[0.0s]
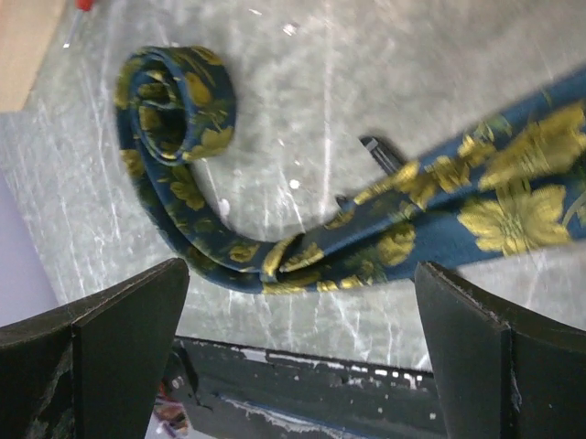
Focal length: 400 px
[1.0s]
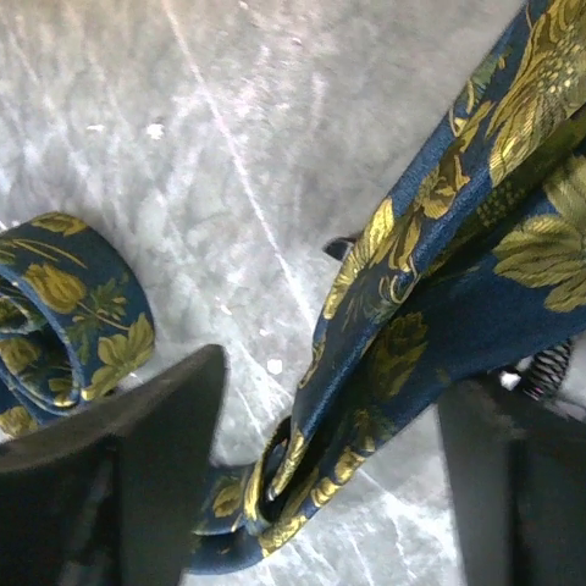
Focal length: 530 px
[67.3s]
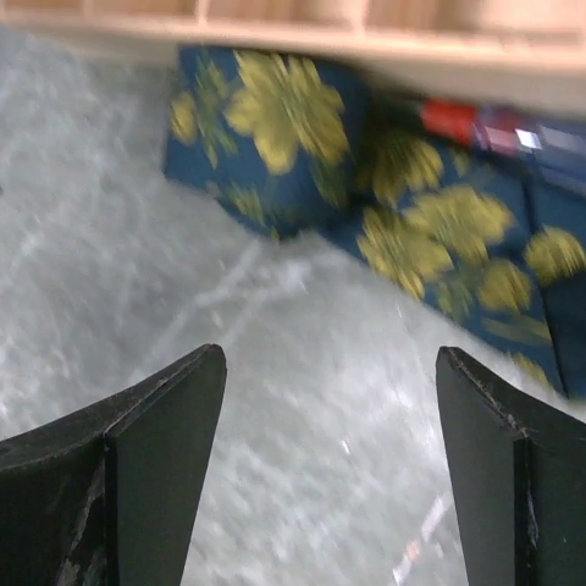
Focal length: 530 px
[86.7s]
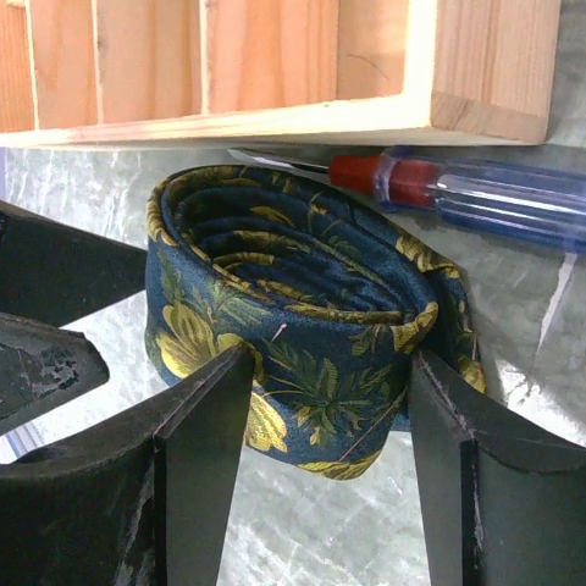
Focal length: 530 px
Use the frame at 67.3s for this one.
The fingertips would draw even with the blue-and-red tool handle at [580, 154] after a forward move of 3 inches.
